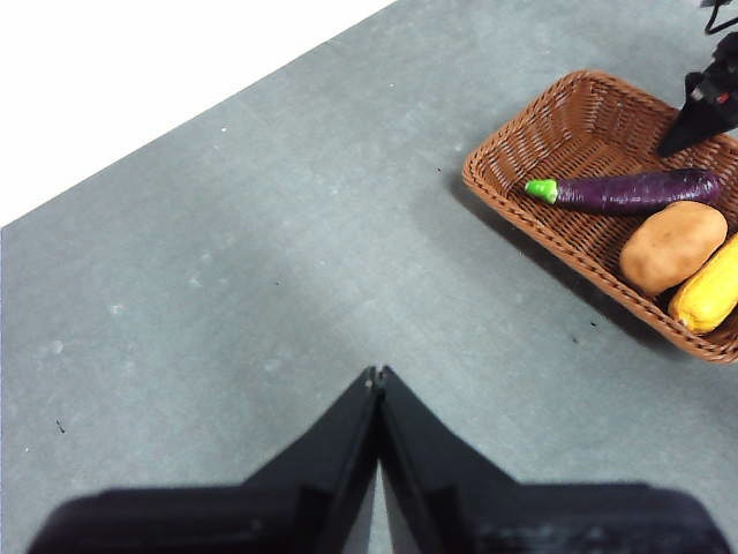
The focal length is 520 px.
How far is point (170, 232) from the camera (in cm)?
60.5
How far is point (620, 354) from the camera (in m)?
0.47
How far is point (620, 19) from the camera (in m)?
0.72
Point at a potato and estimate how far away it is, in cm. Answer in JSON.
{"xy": [672, 246], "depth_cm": 46.9}
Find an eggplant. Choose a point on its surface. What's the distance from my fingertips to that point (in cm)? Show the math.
Where the fingertips would meet: pixel (377, 383), depth ≈ 13.3 cm
Eggplant: pixel (634, 191), depth ≈ 52.4 cm
Ahead = object depth - fingertip depth = 52.4 - 13.3 = 39.1 cm
Right of the fingertips ≈ 25.6 cm
Down from the fingertips ≈ -11.3 cm
Distance = √(ahead² + right² + down²) = √(39.1² + 25.6² + (-11.3)²) = 48.1 cm
